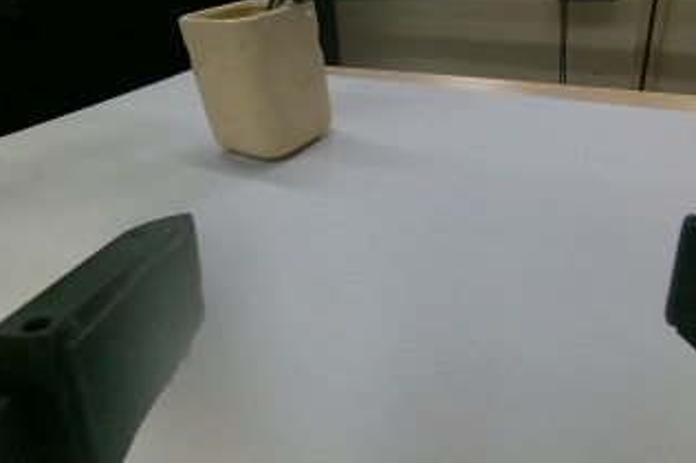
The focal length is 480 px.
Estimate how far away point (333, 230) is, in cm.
28.5
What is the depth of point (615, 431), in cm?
16.0
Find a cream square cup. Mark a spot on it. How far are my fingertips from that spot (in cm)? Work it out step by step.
Where the fingertips would meet: pixel (426, 225), depth ≈ 11.2 cm
Cream square cup: pixel (252, 45), depth ≈ 32.7 cm
Ahead = object depth - fingertip depth = 32.7 - 11.2 = 21.5 cm
Right of the fingertips ≈ -10.2 cm
Down from the fingertips ≈ -11.1 cm
Total distance = √(ahead² + right² + down²) = √(21.5² + (-10.2)² + (-11.1)²) = 26.3 cm
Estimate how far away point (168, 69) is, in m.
0.96
